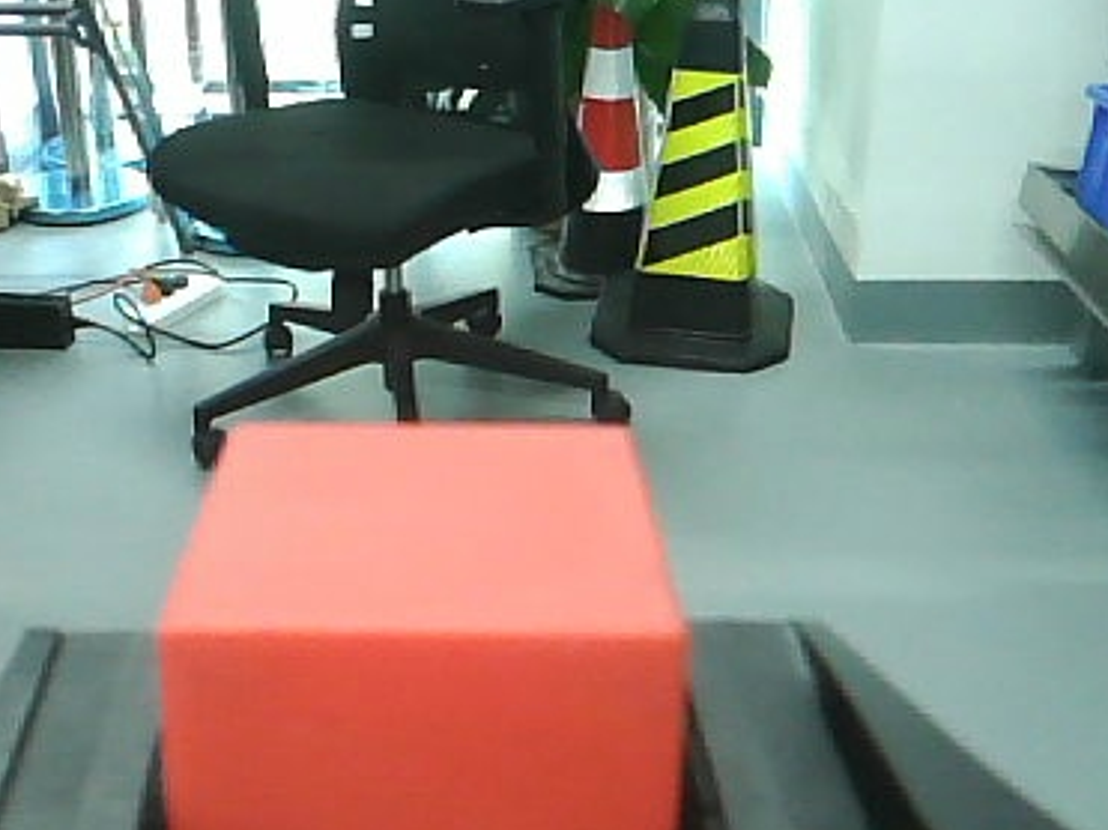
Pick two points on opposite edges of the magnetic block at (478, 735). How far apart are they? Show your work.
Physical size ≈ 3.1 cm
Edges: (163, 728), (686, 740)
Apparent size = √((686 - 163)² + (740 - 728)²) = 523 px
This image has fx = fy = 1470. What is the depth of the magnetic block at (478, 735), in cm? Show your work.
Distance from the camera = focal length × physical size / apparent size = 1470 × 3.1 / 523 = 8.7 cm
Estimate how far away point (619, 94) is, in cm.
257.2
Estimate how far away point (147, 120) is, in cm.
262.8
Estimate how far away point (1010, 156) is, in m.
2.279
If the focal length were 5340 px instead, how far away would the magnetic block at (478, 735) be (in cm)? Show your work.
Distance from the camera = focal length × physical size / apparent size = 5340 × 3.1 / 523 = 31.7 cm
